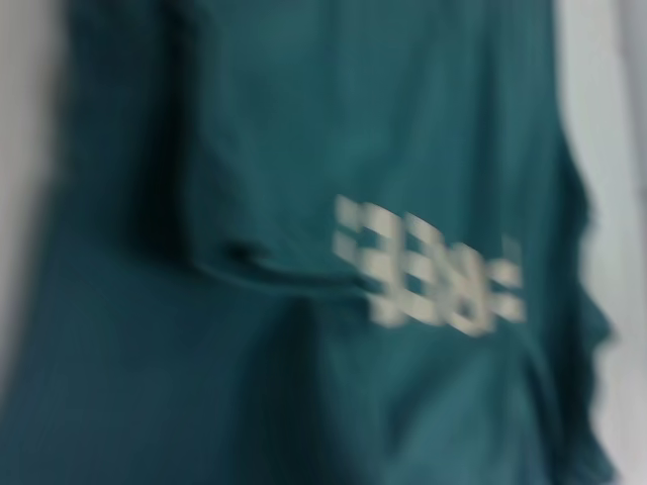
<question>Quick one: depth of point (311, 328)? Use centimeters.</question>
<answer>Point (311, 328) sits about 22.8 cm away.</answer>
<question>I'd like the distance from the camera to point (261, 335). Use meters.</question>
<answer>Around 0.208 m.</answer>
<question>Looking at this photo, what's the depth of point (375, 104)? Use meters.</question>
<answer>About 0.291 m.</answer>
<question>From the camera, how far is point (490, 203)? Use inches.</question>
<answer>That's 14.5 in.</answer>
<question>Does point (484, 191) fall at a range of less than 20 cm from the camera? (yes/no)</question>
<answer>no</answer>
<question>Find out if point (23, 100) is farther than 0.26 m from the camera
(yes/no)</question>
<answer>no</answer>
